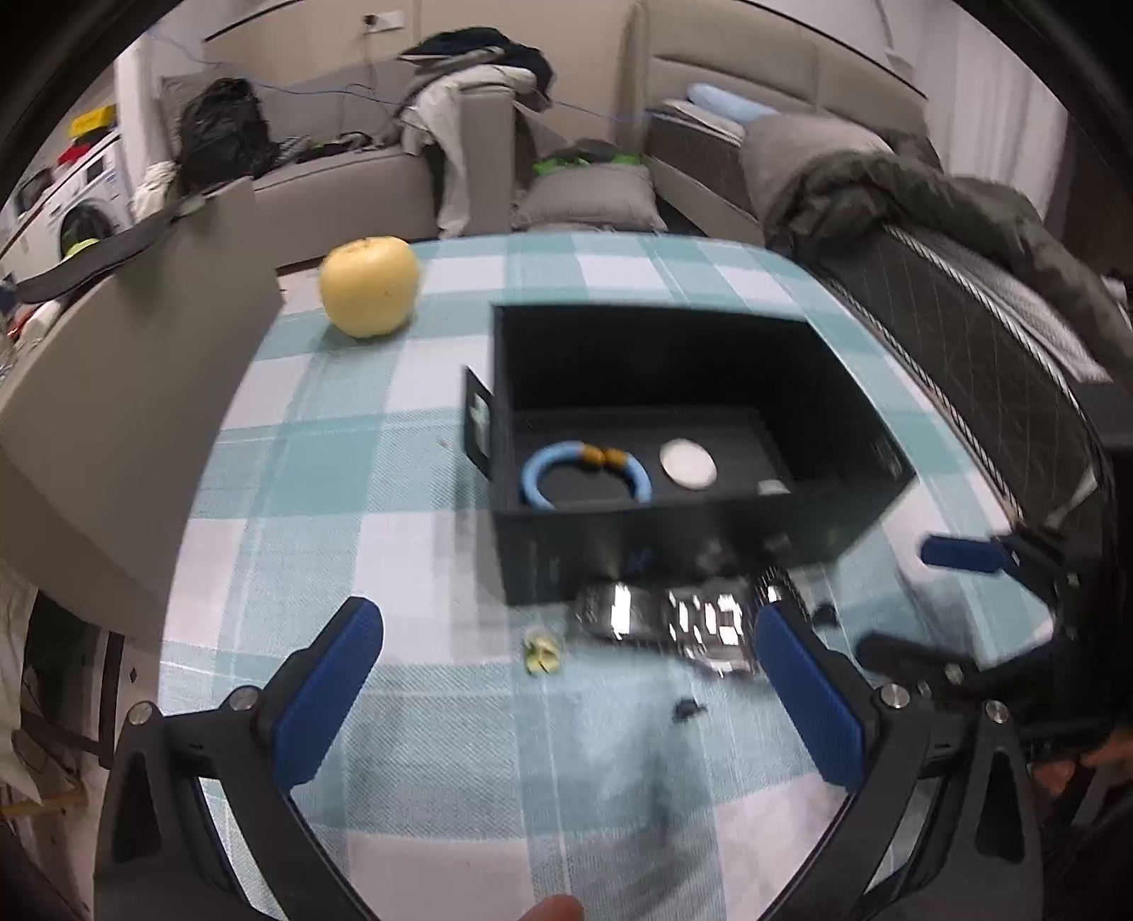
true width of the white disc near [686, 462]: 3.3 centimetres
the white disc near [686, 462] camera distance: 22.6 centimetres
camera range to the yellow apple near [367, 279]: 24.1 centimetres
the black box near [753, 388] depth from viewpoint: 24.7 centimetres
